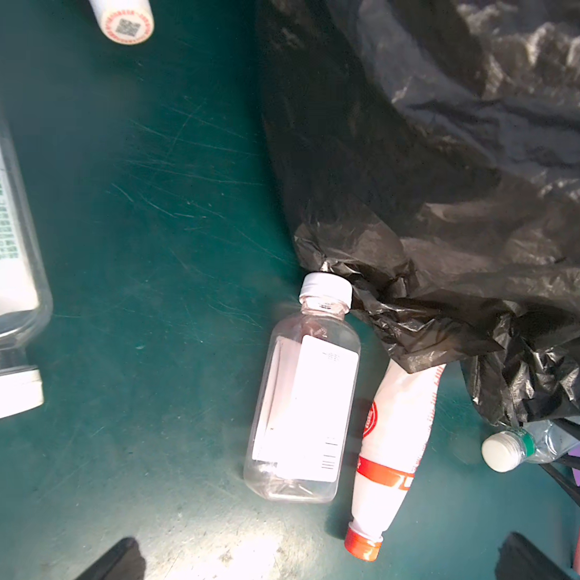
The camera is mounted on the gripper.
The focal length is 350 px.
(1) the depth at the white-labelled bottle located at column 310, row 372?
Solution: 251 mm.
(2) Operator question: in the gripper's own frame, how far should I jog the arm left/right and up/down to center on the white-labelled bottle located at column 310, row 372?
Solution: Left by 4 mm, down by 43 mm.
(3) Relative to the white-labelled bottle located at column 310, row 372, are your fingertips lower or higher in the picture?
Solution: Lower.
